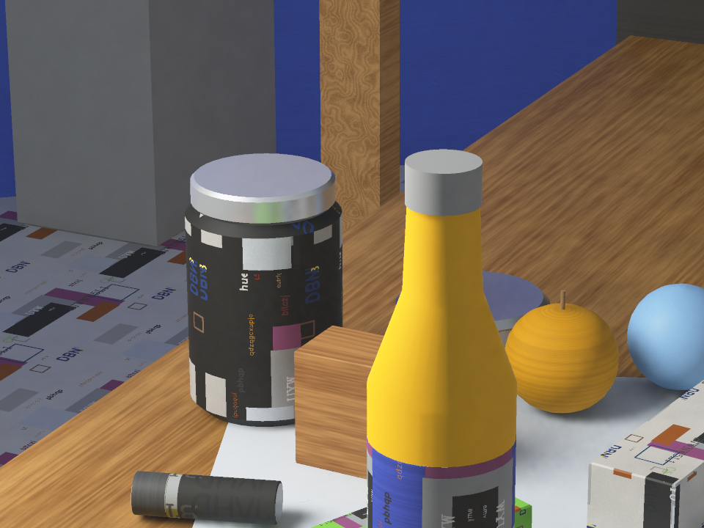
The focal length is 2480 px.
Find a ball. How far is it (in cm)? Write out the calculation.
Position in the image: (669, 336)
Endpoints: (665, 285), (665, 387)
Size in pixels = 387 - 285 = 102 px
True size ≈ 5.4 cm
Depth = focal length * true size / size in pixels = 2480 * 5.4 / 102 = 131.3 cm
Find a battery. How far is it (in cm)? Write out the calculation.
Position in the image: (207, 497)
Endpoints: (131, 492), (282, 503)
Size in pixels = sqrt((282 - 131)^2 + (503 - 492)^2) = 151 px
True size ≈ 7.2 cm
Depth = focal length * true size / size in pixels = 2480 * 7.2 / 151 = 118.3 cm
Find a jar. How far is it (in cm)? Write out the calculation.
Position in the image: (259, 280)
Endpoints: (263, 153), (265, 426)
Size in pixels = sqrt((265 - 263)^2 + (426 - 153)^2) = 273 px
True size ≈ 14.3 cm
Depth = focal length * true size / size in pixels = 2480 * 14.3 / 273 = 129.9 cm
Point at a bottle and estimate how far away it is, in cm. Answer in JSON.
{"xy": [441, 368], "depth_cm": 96.3}
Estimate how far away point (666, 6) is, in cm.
197.2
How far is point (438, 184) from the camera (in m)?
0.946
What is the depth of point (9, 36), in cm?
391.9
